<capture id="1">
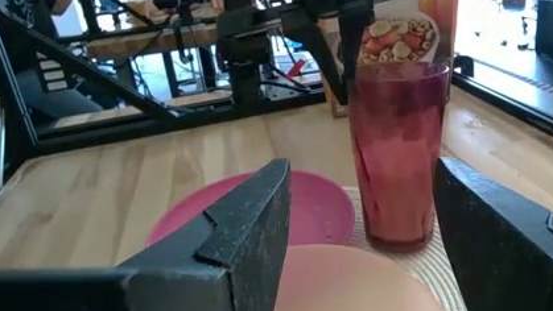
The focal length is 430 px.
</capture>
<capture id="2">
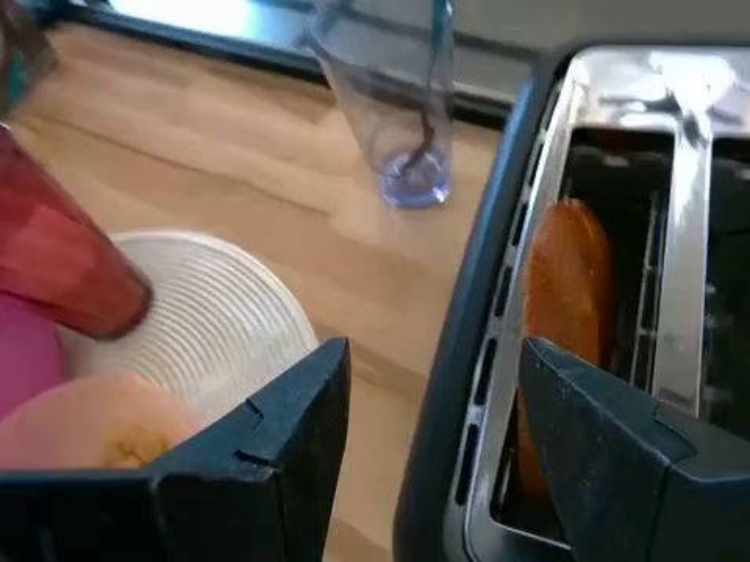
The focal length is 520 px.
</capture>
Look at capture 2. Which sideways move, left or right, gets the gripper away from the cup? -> Right.
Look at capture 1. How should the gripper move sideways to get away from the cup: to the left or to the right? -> Left.
